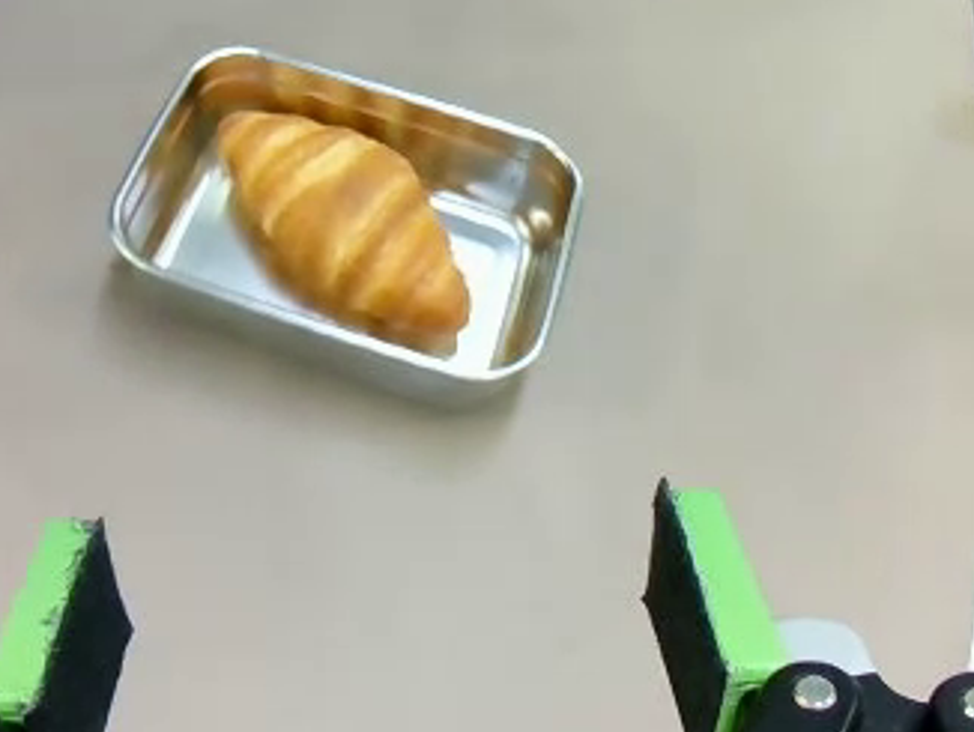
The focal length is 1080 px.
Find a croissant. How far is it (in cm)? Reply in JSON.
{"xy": [339, 207], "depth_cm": 46.7}
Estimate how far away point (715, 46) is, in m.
0.603
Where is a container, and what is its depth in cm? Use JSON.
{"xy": [503, 189], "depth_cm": 50.9}
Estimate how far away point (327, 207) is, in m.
0.467
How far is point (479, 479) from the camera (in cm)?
44.6
